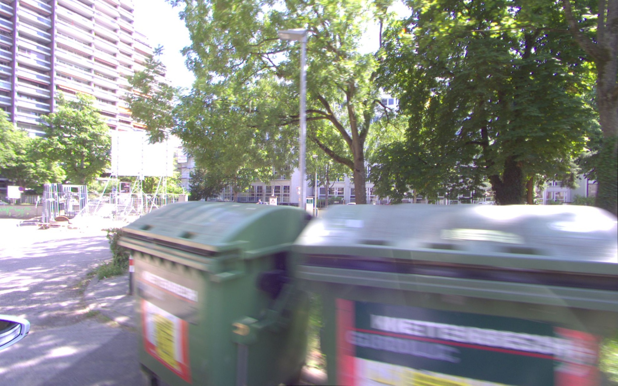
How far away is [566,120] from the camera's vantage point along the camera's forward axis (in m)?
13.4

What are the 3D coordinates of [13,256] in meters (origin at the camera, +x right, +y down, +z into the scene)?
(-8.08, 1.53, 8.63)

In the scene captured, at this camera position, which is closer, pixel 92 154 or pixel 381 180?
pixel 381 180

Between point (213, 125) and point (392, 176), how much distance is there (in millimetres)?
12385

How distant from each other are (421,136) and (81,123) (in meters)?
30.7

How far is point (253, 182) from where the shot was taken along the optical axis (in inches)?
2242

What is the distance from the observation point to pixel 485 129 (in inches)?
622

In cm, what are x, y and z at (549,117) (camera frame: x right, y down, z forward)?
(892, -291, 1175)

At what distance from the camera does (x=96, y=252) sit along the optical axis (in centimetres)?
959

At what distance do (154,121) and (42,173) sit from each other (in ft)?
166

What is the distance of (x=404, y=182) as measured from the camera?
1561 centimetres

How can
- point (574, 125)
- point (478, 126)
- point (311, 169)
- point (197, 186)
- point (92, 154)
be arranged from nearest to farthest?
point (574, 125) < point (478, 126) < point (311, 169) < point (92, 154) < point (197, 186)

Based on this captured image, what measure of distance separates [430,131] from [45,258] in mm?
16413

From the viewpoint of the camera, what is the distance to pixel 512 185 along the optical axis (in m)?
14.4

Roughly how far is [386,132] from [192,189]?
39.0 m

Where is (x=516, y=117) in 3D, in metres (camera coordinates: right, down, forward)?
(8.04, -3.03, 12.26)

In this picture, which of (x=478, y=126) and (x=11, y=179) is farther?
(x=11, y=179)

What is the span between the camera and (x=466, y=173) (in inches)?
515

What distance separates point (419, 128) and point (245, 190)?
37722 millimetres

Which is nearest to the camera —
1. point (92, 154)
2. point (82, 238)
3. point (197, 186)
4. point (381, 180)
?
point (82, 238)

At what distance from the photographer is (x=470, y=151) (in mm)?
14802

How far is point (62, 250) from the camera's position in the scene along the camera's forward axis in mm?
9944

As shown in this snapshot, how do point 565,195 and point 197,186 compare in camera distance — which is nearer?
point 197,186
